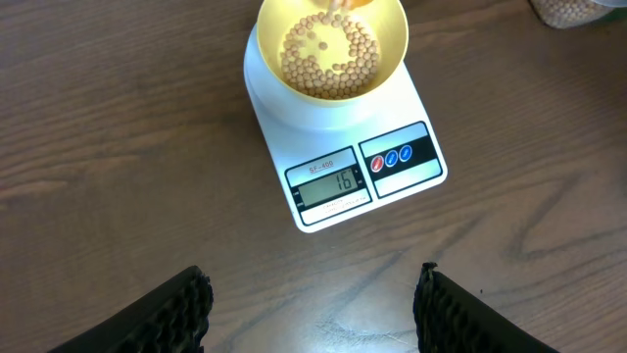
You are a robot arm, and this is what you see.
1. does the white plastic scale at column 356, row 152 fall within 29 centimeters of gripper tips
Return a boolean.
true
2. how much distance between gripper fingers and the pale-yellow bowl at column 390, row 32
Answer in cm. Reply in plain English.
About 24.1 centimeters straight-line.
3. To grab the display, do I steer left or right? Reply in plain English.
For the display, it's right.
4. how far in front of the tool tip is the display, along the approach
Answer in cm. Reply in plain English.
19.0 centimeters more.
